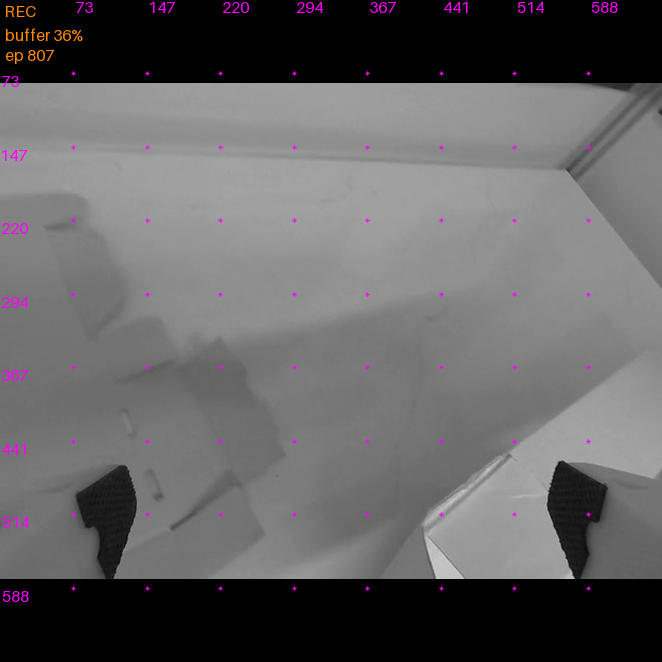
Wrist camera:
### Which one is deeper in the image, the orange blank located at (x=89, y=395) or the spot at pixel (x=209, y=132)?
spot at pixel (x=209, y=132)

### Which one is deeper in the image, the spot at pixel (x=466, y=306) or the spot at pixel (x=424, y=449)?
spot at pixel (x=466, y=306)

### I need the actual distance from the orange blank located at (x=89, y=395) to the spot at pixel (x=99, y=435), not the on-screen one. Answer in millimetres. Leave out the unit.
28

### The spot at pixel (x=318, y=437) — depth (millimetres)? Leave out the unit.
318

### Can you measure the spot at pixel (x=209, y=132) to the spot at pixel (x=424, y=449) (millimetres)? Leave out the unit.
375

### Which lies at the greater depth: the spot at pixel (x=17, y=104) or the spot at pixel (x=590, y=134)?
spot at pixel (x=590, y=134)

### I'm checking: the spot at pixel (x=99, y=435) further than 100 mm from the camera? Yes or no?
Yes

